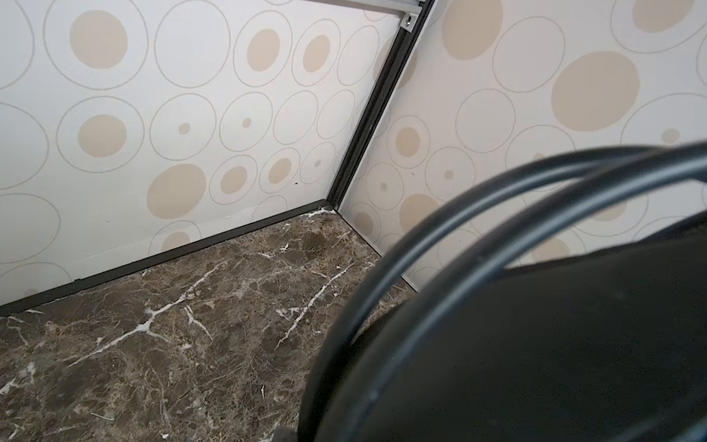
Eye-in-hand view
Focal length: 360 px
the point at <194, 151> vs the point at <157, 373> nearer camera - The point at <157, 373>
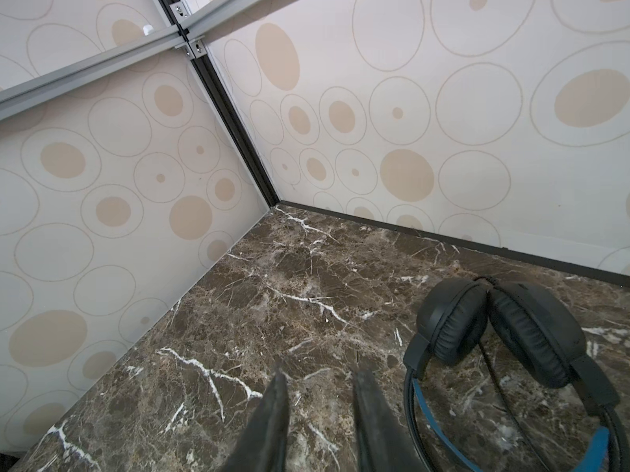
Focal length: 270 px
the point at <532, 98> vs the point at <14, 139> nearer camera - The point at <532, 98>
